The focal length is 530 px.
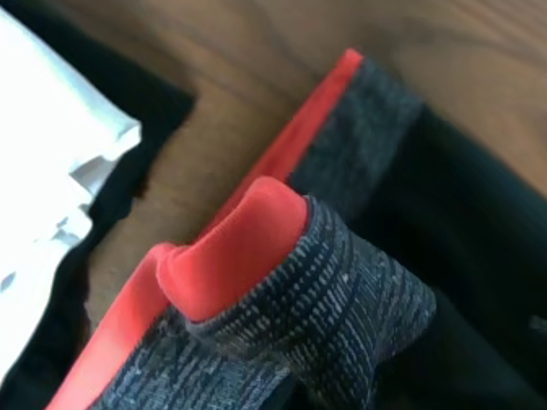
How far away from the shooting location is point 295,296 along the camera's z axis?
9.1cm

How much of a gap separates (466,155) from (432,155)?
21 mm

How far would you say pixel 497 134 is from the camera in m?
0.277

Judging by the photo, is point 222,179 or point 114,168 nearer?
point 114,168

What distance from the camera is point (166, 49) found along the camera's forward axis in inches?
10.22

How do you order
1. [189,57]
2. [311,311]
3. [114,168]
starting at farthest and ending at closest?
[189,57]
[114,168]
[311,311]

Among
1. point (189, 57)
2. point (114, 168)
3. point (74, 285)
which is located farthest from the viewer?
point (189, 57)

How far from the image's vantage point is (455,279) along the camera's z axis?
25.9 centimetres

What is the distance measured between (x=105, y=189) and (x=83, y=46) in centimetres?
6.4

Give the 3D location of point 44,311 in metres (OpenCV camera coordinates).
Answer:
(-0.080, 0.038, 0.200)

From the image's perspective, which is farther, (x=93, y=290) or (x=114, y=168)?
(x=93, y=290)

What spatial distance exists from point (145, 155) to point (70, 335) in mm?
82

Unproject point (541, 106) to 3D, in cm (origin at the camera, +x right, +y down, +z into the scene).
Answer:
(15.2, -5.6, 28.2)

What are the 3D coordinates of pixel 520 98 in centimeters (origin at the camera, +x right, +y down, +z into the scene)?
(13.8, -6.0, 28.1)

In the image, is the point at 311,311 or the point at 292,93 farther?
the point at 292,93

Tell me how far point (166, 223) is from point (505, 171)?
0.178 m

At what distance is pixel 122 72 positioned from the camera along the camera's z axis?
9.08 inches

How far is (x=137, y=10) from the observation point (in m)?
0.260

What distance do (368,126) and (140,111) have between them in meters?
0.105

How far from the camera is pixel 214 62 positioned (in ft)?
0.859

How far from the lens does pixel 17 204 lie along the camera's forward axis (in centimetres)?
16.8

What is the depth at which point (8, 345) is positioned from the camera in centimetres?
19.5

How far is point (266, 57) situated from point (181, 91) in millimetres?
46
